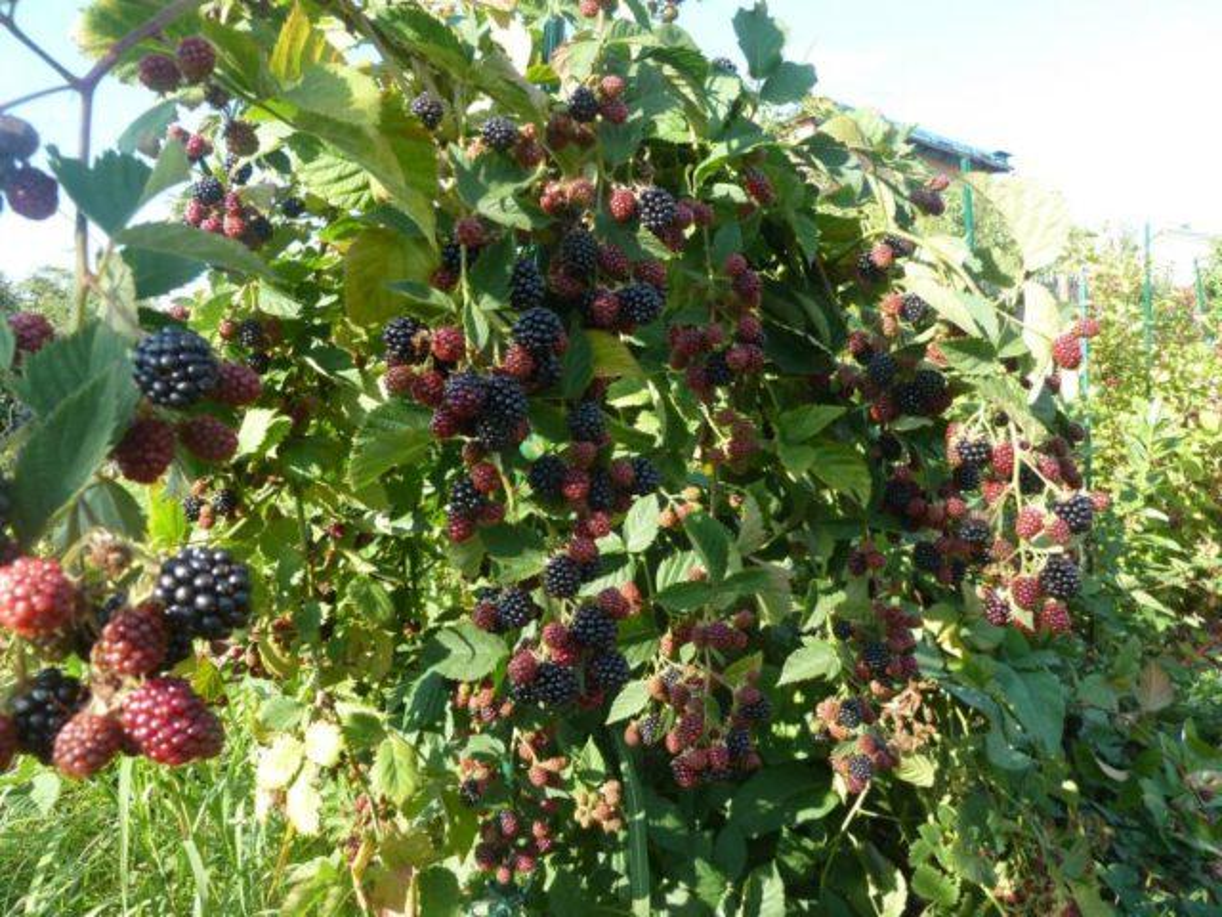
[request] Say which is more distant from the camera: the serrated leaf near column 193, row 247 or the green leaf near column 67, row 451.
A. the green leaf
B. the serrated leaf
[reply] B.
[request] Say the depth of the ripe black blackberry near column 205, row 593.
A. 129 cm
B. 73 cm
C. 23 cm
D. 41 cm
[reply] D.
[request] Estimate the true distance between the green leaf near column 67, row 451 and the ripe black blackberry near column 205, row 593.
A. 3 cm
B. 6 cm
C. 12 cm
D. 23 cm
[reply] B.
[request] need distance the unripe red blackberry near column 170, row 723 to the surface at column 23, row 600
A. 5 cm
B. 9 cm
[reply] A.
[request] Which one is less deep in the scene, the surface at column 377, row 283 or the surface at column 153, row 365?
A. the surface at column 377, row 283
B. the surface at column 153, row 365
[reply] B.
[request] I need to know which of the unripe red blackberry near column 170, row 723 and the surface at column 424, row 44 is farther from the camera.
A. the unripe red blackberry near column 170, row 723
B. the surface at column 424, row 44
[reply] B.
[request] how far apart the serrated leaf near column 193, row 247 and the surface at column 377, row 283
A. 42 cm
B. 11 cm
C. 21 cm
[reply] C.
